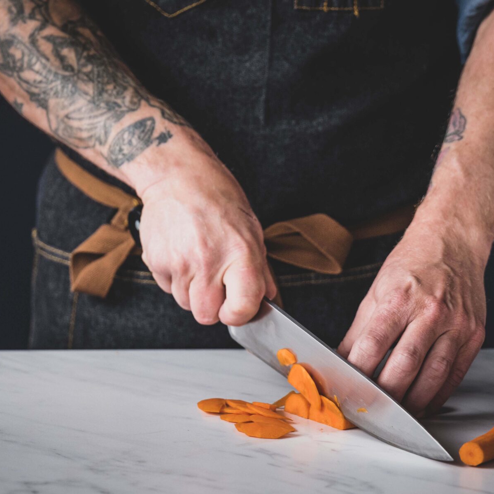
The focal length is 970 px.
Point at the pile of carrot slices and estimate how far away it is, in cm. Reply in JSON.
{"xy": [290, 404], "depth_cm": 82.1}
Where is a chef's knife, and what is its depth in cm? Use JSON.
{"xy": [336, 379], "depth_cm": 79.2}
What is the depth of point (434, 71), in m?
1.143
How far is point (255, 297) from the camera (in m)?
0.818
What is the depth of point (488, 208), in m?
0.926
